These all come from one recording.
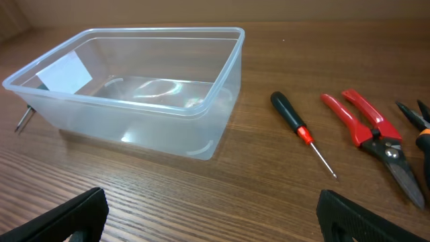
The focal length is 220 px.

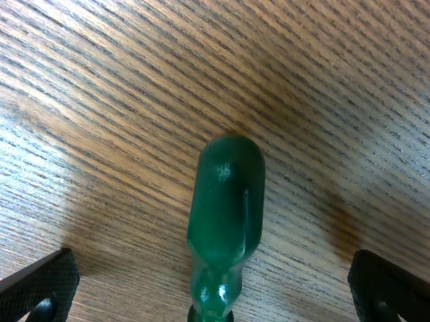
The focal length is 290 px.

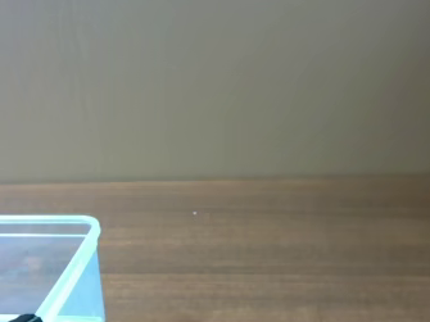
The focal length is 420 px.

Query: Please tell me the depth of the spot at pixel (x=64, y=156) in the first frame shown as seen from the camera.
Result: 0.321 m
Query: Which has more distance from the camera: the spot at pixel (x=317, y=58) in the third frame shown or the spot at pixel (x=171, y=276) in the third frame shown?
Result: the spot at pixel (x=317, y=58) in the third frame shown
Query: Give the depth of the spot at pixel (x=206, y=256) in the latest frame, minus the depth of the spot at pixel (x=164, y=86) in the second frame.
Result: 0.375 m
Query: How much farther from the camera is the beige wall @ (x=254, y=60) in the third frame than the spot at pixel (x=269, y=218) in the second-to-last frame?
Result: 0.481 m
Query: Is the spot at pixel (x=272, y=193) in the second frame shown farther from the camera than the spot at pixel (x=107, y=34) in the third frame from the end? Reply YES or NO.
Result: NO
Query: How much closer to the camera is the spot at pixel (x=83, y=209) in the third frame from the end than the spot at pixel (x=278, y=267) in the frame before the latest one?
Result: 0.023 m
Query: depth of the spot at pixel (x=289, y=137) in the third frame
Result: 0.609 m
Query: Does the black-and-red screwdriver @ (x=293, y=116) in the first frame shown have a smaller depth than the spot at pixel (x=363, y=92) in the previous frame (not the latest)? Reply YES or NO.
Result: NO
